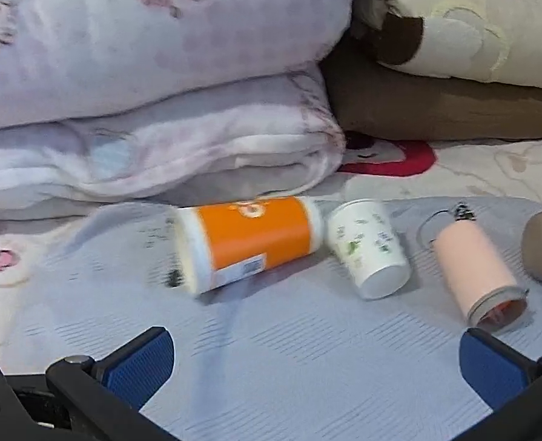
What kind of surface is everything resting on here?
The things are lying on a soft, cloth-covered surface with bedding piled behind it.
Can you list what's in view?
There is an orange-and-white container, a white patterned cup, a pink cup, part of a taupe object, a cloth, folded bedding and two blue-tipped gripper fingers.
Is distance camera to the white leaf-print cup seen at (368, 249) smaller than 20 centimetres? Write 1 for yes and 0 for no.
0
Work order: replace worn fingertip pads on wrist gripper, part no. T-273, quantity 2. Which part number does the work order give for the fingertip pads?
Part no. T-273
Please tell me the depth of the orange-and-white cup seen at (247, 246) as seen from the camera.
41.2 centimetres.
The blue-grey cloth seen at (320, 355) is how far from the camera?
38.5 centimetres.
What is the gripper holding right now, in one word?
Nothing
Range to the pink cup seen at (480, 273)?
38.0 centimetres.
